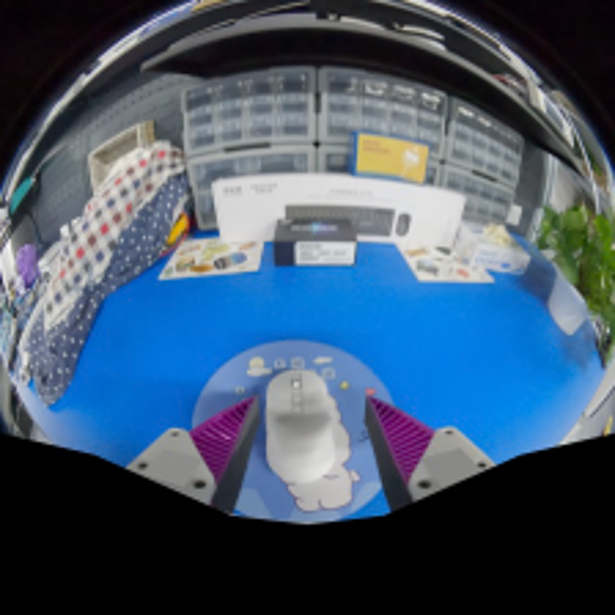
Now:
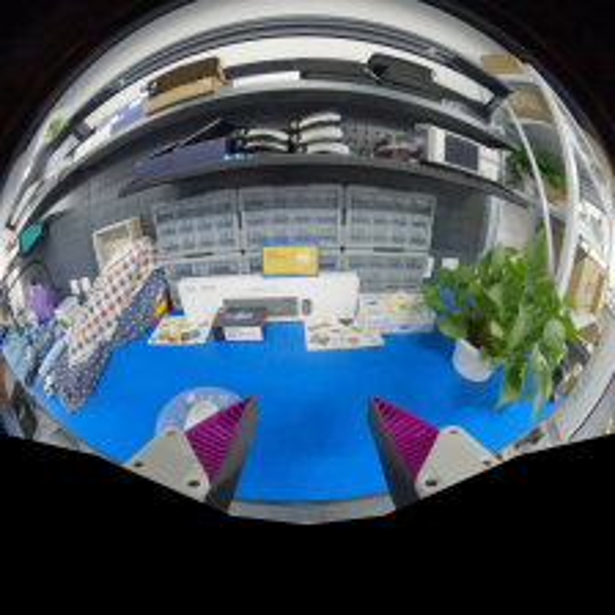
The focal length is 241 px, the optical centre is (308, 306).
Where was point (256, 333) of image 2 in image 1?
[348, 252]
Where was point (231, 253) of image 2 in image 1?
[300, 146]
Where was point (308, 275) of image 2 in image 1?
[413, 183]
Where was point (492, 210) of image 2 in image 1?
[549, 168]
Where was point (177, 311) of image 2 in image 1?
[203, 233]
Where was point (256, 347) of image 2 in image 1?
[343, 274]
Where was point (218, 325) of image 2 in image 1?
[283, 240]
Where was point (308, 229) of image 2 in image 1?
[409, 129]
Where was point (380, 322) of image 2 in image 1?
[488, 255]
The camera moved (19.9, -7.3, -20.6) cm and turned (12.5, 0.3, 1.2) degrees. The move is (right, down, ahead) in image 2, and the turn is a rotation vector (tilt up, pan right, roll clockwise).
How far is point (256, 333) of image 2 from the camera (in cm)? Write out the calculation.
Same point in image 1: (348, 252)
Lens distortion: small
Corrected for the turn = (348, 252) rotated by (-12.5, -0.3, -1.2) degrees = (345, 305)
Disparity in x = 345 - 256 = 89 px
Pixels from centre = 345 - 308 = 37 px
Depth = (focal length × move right - pixels from centre × move ahead) / disparity = (241 × 19.9 - 37 × (-20.6)) / 89 = (4795.9 - (-762.2)) / 89 = 5558.1 / 89 = 62.5 cm
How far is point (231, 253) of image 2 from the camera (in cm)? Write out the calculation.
Same point in image 1: (300, 146)
Lens distortion: too large to triangulate
Estimated depth ≈ 67.0 cm
